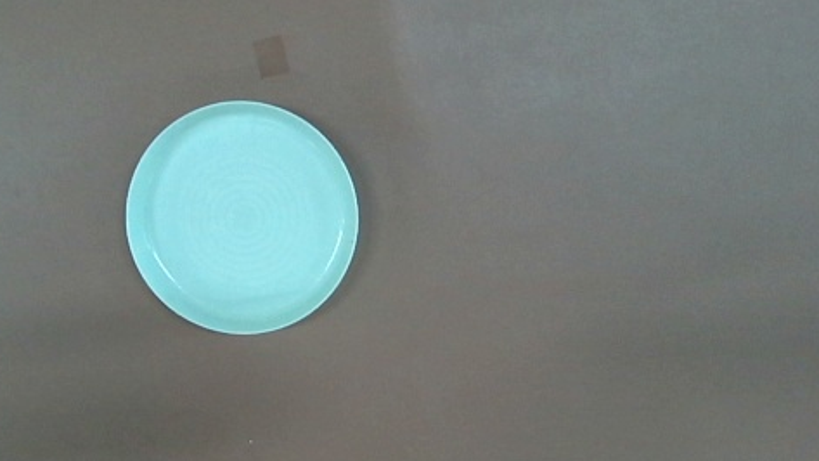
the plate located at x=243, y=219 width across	18.7 centimeters
